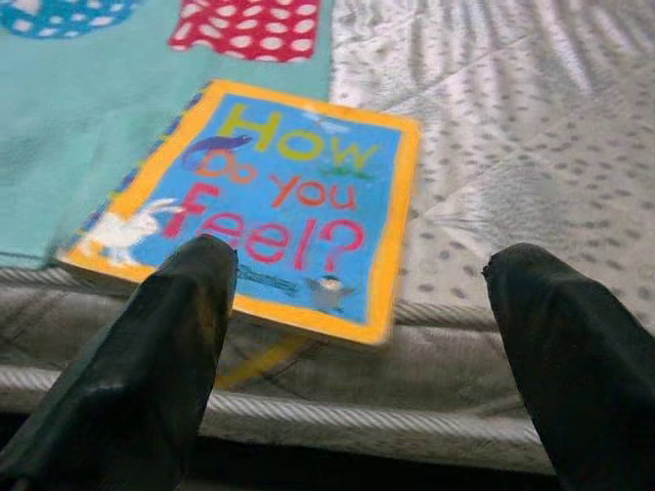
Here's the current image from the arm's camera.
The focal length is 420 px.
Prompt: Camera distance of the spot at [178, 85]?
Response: 33.2 cm

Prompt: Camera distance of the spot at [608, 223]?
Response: 26.3 cm

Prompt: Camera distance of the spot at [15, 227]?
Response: 23.5 cm

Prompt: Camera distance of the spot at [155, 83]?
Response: 33.3 cm

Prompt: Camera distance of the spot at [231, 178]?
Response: 26.1 cm

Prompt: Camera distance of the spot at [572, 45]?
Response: 40.4 cm

